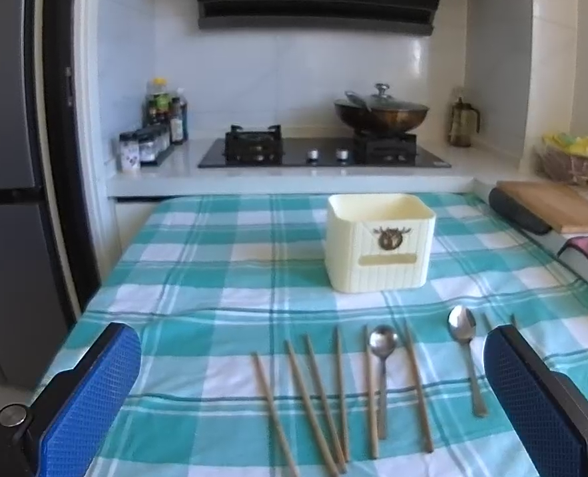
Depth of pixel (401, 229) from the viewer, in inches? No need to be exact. 24
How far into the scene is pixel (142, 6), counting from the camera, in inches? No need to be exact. 47
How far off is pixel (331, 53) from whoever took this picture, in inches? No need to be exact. 57
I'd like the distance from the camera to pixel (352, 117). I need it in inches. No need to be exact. 49
